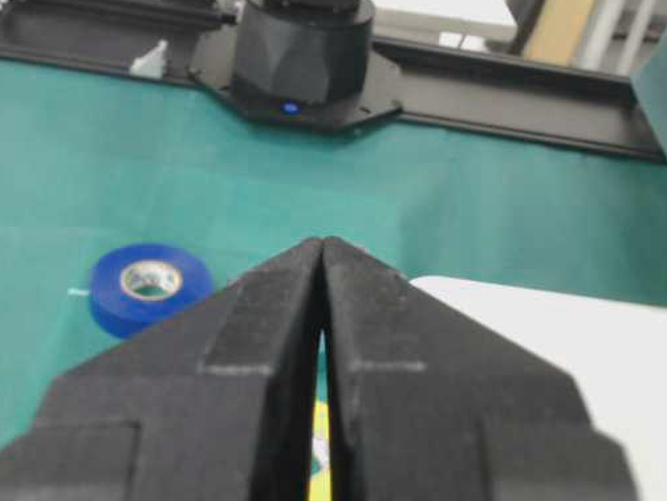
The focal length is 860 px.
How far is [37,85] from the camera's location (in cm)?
74.0

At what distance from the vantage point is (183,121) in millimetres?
741

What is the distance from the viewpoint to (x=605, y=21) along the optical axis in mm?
2670

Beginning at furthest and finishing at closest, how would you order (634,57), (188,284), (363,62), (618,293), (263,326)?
(634,57)
(363,62)
(618,293)
(188,284)
(263,326)

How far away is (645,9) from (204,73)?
6.927 feet

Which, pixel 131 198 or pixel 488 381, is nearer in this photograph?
pixel 488 381

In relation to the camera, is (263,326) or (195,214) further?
(195,214)

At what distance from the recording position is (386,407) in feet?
0.252

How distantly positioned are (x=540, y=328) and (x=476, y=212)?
6.27 inches

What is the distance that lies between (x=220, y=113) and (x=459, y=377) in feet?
2.324

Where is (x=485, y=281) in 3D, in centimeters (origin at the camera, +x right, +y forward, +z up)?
(11.5, 65.1, -2.3)

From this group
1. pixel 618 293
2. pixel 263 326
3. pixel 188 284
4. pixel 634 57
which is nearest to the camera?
pixel 263 326

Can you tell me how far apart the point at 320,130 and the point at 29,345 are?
0.348m

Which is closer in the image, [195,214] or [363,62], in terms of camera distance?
[195,214]

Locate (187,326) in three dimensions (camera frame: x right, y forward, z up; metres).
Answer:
(-0.016, 0.097, -0.009)

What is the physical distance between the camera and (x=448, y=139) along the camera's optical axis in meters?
0.814

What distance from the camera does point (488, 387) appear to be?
3.09 inches

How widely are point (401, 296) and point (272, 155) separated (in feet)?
2.064

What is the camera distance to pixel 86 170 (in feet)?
2.150

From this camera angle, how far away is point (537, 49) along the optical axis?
2.690 m

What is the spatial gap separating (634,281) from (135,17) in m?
0.559

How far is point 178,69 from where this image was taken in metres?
0.818

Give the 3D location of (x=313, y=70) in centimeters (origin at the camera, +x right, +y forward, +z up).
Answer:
(-1.8, 76.7, 16.0)
